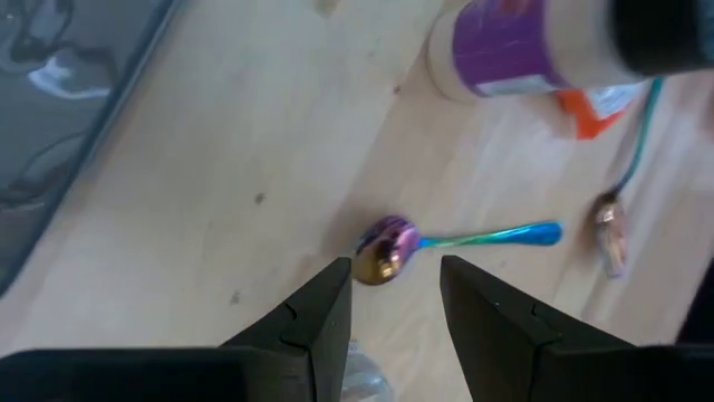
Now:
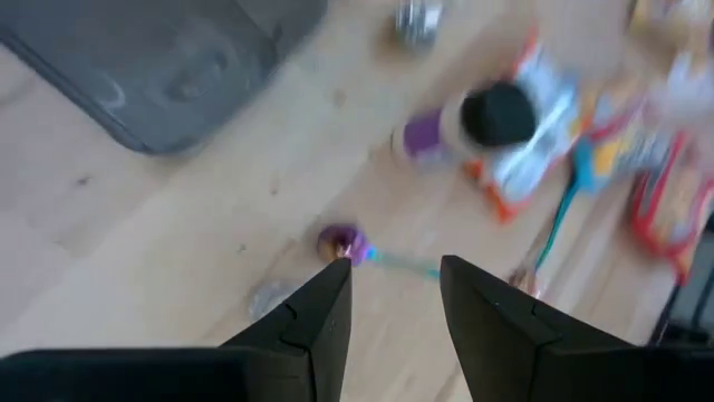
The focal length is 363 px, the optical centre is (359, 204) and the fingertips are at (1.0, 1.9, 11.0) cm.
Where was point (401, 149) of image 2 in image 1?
[450, 68]
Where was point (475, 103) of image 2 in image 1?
out of view
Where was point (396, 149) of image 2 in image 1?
[438, 69]
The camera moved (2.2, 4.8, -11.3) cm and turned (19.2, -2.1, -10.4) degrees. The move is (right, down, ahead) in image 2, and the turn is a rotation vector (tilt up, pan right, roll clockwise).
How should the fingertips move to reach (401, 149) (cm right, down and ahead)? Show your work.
Same point in image 1: (450, 68)
Lens distortion: small
Without the rotation = (450, 68) rotated by (-19.2, 2.1, 10.4) degrees = (470, 213)
Parallax in x = 470 − 401 = 69 px
Pixels from centre = 470 − 359 = 111 px
Depth = (focal length × move right − pixels from centre × move ahead) ÷ parallax = (363 × 2.2 − 111 × (-11.3)) ÷ 69 = (798.6 − (-1254.3)) ÷ 69 = 2052.9 ÷ 69 = 29.8 cm
Right of the camera = (x − centre x) × depth ÷ focal length = (401 − 359) × 29.8 ÷ 363 = 3.4 cm
Down from the camera = (y − centre y) × depth ÷ focal length = (149 − 204) × 29.8 ÷ 363 = -4.5 cm
Offset = (right, down, depth) − fingertips = (3.4, -4.5, 29.8) − (1.0, 1.9, 11.0) = (2.4, -6.4, 18.8) cm
Between the fingers? no
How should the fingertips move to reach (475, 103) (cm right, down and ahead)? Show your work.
Same point in image 1: out of view, so can't triangulate
Depth ≈ 21.2 cm
Right of the camera = (x − centre x) × depth ÷ focal length = (475 − 359) × 21.2 ÷ 363 = 6.8 cm
Down from the camera = (y − centre y) × depth ÷ focal length = (103 − 204) × 21.2 ÷ 363 = -5.9 cm
Offset = (right, down, depth) − fingertips = (6.8, -5.9, 21.2) − (1.0, 1.9, 11.0) = (5.8, -7.8, 10.2) cm
Between the fingers? no
